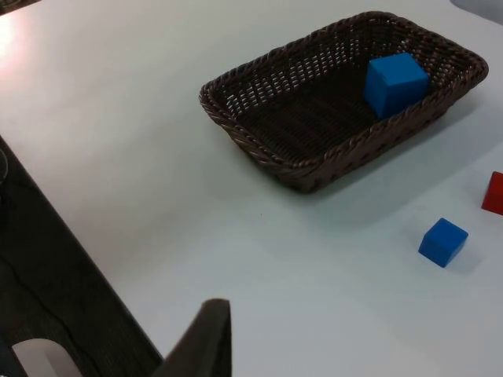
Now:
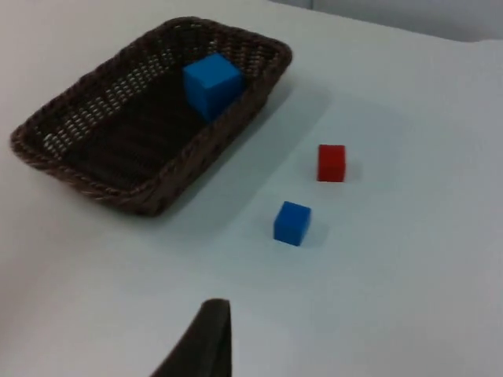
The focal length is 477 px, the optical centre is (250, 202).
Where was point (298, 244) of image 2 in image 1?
[443, 266]
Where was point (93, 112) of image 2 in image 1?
[273, 85]
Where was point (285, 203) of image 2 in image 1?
[441, 219]
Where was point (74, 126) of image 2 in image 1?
[254, 93]
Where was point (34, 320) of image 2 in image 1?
[179, 254]
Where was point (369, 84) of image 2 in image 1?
out of view
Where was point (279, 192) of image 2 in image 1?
[436, 207]
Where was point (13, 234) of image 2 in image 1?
[179, 175]
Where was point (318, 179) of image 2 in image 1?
[483, 207]
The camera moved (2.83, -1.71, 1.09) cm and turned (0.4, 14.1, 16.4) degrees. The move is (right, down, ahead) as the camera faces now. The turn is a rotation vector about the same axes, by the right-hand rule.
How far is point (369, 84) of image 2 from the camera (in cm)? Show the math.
In image 1: out of view, so can't triangulate
Estimated depth ≈ 62.8 cm
